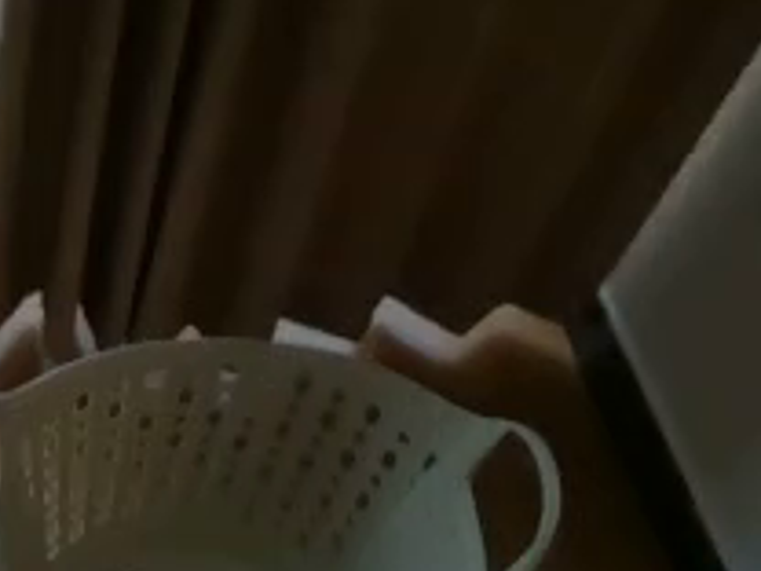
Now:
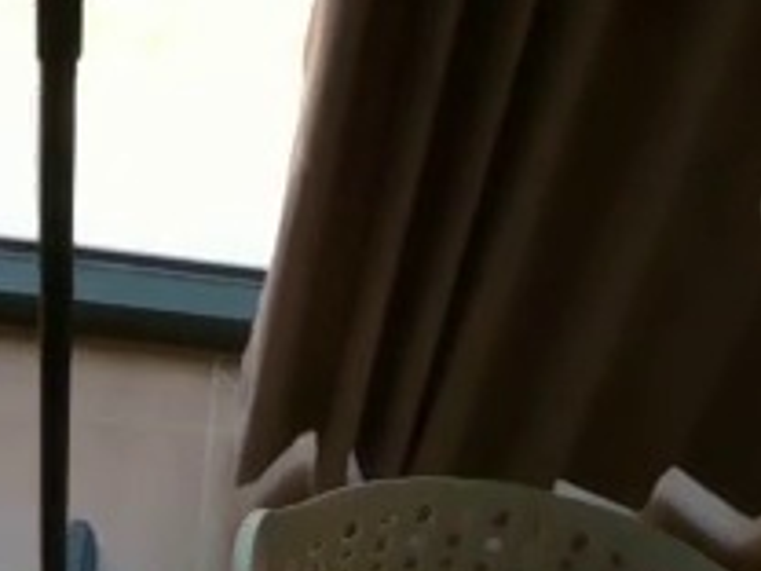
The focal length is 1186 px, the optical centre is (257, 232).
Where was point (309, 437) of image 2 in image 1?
[34, 298]
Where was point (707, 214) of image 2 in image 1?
[404, 54]
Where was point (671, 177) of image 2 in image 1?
[368, 22]
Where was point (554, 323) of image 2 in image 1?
[267, 171]
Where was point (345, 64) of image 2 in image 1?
out of view
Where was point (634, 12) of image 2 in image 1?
out of view
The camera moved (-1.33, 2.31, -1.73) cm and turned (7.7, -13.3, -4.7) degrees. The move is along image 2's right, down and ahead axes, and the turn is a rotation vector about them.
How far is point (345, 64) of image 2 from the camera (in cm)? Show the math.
Match in image 1: out of view, so can't triangulate
Depth: about 104.5 cm
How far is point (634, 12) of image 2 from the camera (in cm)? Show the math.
Match in image 1: out of view, so can't triangulate
Depth: about 106.0 cm
